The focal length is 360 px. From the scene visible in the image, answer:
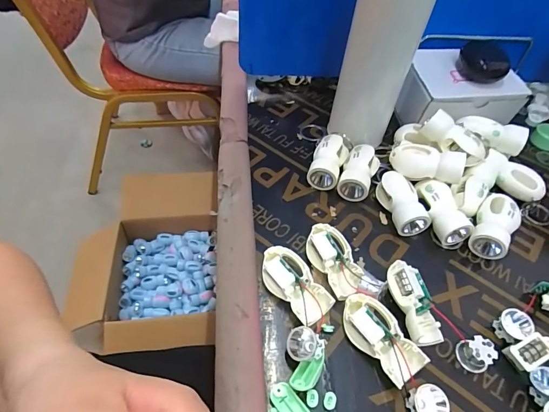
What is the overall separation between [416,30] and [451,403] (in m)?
0.30

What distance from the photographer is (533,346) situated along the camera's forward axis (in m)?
0.26

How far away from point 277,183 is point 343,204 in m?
0.07

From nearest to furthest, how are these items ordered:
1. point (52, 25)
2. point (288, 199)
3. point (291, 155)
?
1. point (288, 199)
2. point (291, 155)
3. point (52, 25)

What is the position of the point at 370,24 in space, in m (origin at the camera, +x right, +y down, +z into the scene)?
(0.090, -0.169, 0.333)

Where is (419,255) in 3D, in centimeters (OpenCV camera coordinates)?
(13.2, 4.5, 32.5)

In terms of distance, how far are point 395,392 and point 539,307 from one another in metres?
0.15

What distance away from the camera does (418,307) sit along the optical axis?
27.6cm

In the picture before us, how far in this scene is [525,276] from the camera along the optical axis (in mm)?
314

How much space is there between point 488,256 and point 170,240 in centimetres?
86.7

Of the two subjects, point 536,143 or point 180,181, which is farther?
point 180,181

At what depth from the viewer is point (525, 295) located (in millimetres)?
303

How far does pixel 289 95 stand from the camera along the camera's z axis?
0.47 m

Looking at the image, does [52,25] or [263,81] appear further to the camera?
[52,25]

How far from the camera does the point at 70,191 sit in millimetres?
1273

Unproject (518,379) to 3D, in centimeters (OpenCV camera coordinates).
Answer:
(17.8, 12.6, 26.1)

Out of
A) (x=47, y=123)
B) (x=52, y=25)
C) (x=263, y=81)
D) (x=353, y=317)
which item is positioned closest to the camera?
(x=353, y=317)

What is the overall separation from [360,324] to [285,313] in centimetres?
5.8

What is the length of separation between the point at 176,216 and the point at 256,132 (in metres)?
0.65

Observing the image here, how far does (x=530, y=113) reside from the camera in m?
0.46

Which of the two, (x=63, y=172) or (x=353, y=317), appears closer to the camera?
(x=353, y=317)

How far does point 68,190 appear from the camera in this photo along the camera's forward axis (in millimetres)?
1280

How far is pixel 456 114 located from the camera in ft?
1.28
